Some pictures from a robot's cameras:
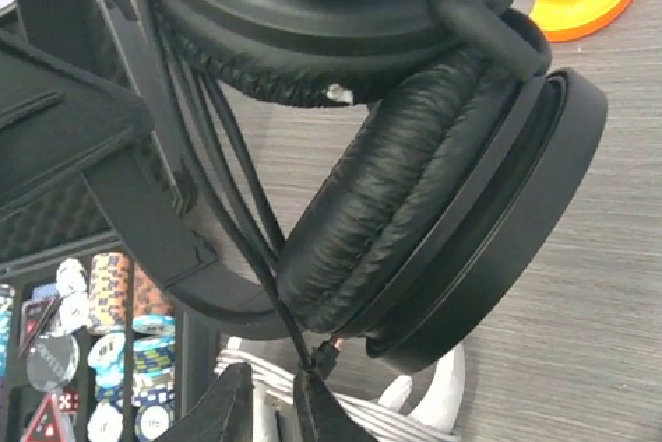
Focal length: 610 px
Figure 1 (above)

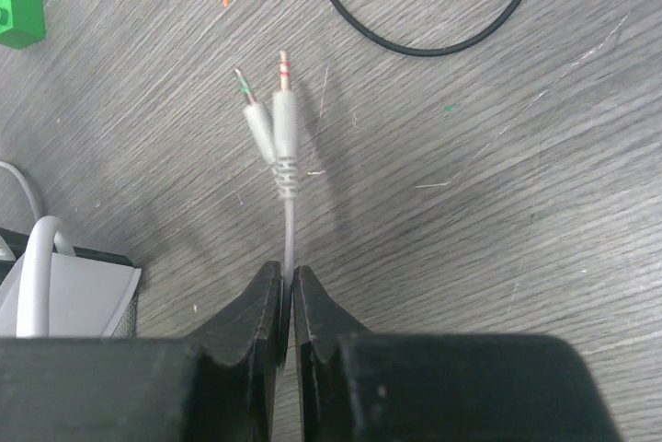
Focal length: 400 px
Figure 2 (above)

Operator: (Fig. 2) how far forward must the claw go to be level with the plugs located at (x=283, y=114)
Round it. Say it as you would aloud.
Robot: five centimetres
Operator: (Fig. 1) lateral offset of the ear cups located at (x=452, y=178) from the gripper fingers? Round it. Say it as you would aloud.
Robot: right three centimetres
